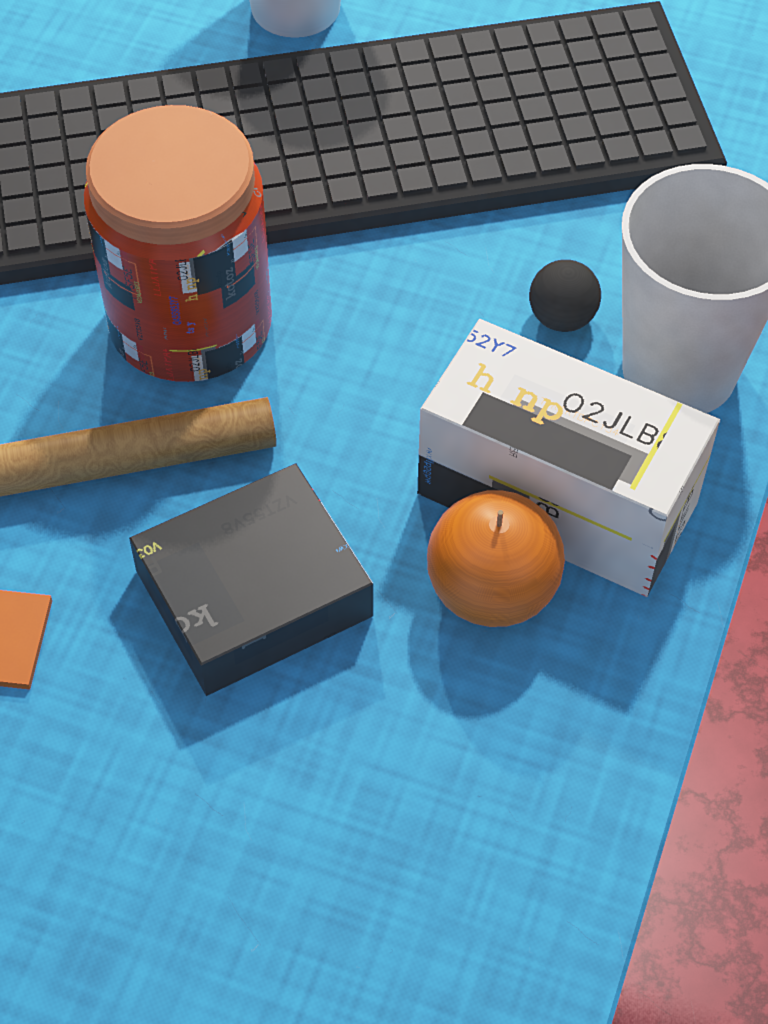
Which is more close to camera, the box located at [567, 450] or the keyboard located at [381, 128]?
the box
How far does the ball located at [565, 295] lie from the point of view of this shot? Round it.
91 centimetres
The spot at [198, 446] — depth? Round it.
88 centimetres
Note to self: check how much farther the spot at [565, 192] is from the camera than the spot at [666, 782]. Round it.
18 centimetres
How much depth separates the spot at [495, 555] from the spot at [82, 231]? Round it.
15 centimetres
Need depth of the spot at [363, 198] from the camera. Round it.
97 centimetres
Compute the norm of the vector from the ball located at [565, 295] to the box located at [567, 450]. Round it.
13 centimetres
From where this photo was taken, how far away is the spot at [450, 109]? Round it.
101 centimetres
